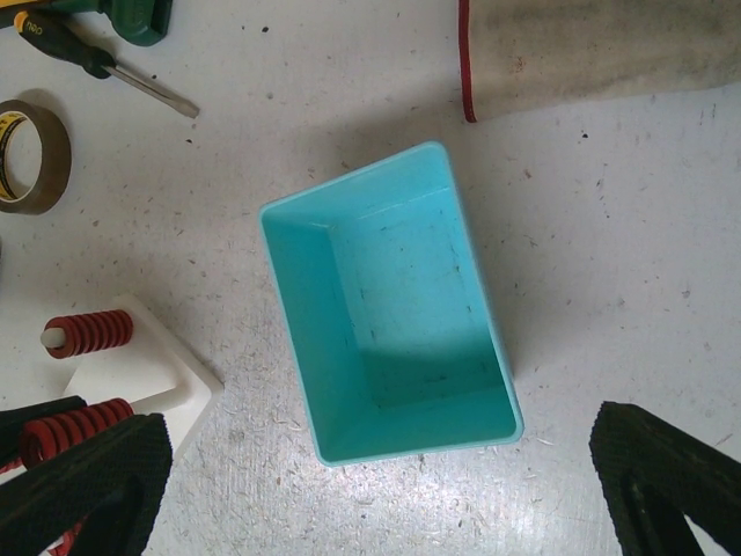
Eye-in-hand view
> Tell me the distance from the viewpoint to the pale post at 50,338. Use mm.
Close to 311 millimeters.
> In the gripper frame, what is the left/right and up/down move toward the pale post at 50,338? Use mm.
Aligning the claw with the pale post at 50,338 in gripper coordinates takes 226 millimeters left and 107 millimeters down.
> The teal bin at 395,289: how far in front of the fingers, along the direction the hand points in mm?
Close to 185 millimeters.
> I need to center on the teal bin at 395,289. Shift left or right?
That's right.
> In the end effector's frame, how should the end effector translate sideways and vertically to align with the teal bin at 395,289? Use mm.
To line the gripper up with the teal bin at 395,289 in its own frame, it should move 14 millimeters right and 66 millimeters down.
